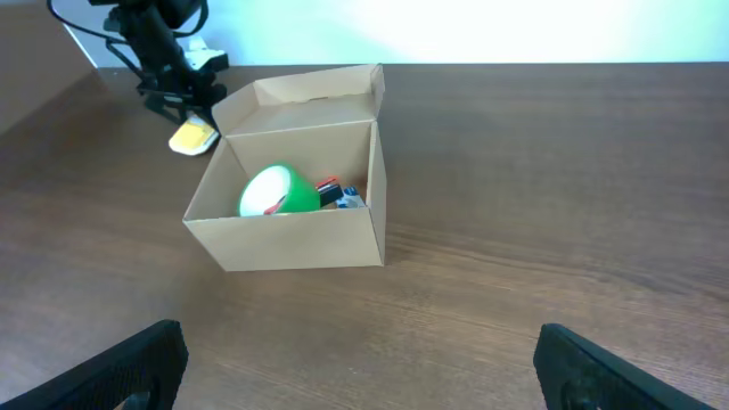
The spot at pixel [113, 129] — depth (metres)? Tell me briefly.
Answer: Somewhere near 0.737 meters.
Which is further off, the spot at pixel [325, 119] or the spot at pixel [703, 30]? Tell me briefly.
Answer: It's the spot at pixel [703, 30].
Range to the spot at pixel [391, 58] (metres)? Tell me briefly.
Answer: About 0.713 meters from the camera.
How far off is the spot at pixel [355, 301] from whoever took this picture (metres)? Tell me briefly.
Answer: I'd estimate 0.388 meters.
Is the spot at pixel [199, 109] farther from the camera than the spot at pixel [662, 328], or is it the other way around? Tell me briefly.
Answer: Farther: the spot at pixel [199, 109]
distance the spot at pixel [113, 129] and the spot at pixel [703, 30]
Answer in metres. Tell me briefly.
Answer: It's about 1.019 meters.
